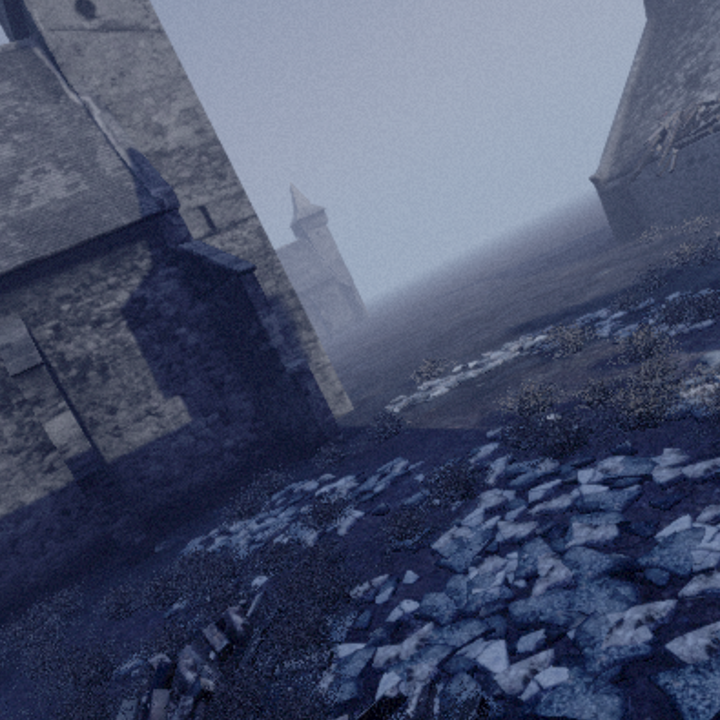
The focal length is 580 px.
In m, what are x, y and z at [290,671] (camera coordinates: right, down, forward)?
(-0.66, 3.01, 5.33)

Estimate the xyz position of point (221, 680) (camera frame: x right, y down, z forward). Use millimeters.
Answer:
(-1386, 3236, 5565)

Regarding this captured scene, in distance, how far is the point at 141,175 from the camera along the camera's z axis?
14734 millimetres

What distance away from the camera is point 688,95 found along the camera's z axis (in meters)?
23.6

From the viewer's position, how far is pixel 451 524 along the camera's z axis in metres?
7.00

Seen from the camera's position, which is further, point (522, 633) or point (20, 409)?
point (20, 409)

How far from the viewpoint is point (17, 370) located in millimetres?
12343

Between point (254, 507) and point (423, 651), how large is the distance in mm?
7664

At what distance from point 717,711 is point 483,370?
1181 centimetres

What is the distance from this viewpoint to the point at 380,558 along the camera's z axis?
7.25 m

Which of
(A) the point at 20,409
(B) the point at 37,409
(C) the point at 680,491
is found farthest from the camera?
(A) the point at 20,409

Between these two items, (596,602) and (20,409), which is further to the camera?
(20,409)

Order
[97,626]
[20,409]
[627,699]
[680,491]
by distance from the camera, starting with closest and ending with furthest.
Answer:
1. [627,699]
2. [680,491]
3. [97,626]
4. [20,409]

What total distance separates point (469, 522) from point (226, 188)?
45.5 ft

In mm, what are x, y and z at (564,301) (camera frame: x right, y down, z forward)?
(6788, -1829, 19449)

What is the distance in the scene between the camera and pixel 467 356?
1818 centimetres

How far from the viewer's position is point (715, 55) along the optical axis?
2300cm

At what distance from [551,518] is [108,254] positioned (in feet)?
39.7

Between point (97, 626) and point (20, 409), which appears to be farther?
point (20, 409)

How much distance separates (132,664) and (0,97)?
15232 mm

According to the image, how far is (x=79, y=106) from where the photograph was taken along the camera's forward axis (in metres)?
16.4

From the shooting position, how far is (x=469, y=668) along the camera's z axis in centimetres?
442

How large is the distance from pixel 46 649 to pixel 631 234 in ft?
85.8
